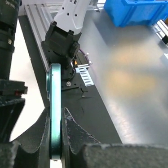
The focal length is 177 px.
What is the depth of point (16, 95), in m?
0.208
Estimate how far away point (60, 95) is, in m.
0.120
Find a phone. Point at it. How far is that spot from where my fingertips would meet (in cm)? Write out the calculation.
Where the fingertips would meet: pixel (56, 111), depth ≈ 14.9 cm
Phone: pixel (56, 109), depth ≈ 11.6 cm
Ahead = object depth - fingertip depth = 11.6 - 14.9 = -3.3 cm
Right of the fingertips ≈ 0.0 cm
Down from the fingertips ≈ -0.6 cm
Straight-line distance = √(ahead² + right² + down²) = √((-3.3)² + 0.0² + (-0.6)²) = 3.4 cm
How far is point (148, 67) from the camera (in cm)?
62.0
